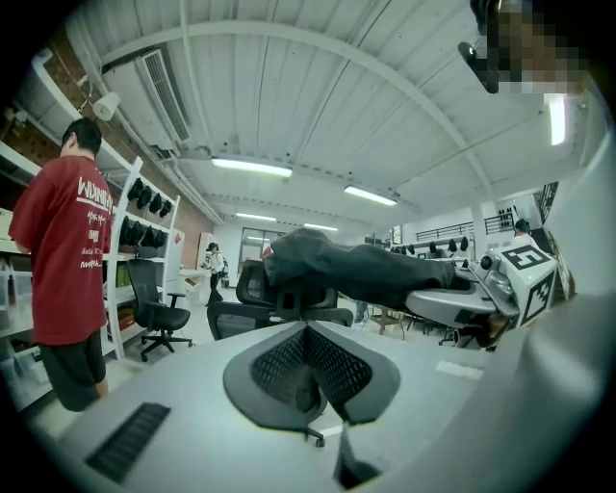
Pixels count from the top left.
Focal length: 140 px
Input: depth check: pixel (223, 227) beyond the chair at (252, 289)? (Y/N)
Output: Y.
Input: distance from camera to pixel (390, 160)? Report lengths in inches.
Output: I'd say 79.8in.
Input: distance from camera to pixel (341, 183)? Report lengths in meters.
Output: I'd estimate 2.727m.
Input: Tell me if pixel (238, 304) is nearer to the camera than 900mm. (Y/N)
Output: Y.
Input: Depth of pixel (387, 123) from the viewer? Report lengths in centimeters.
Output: I'd say 138.0cm.
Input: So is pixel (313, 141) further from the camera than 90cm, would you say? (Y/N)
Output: Y.
